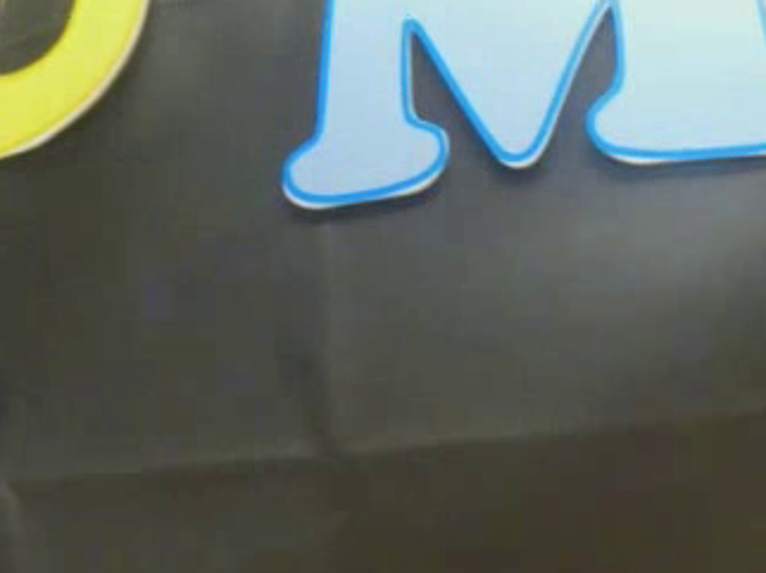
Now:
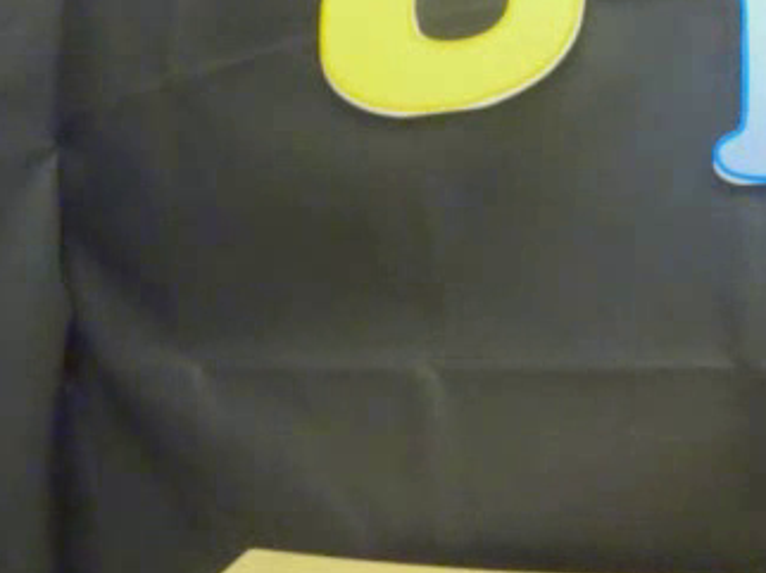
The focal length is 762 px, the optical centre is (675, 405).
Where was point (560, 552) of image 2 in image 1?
out of view
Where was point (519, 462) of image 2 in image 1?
out of view
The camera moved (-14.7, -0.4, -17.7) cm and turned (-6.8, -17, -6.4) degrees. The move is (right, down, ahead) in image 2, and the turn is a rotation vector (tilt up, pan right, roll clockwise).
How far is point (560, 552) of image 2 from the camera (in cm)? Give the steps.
Match in image 1: out of view, so can't triangulate
Depth: about 79.2 cm
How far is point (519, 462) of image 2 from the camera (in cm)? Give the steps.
Match in image 1: out of view, so can't triangulate
Depth: about 76.3 cm
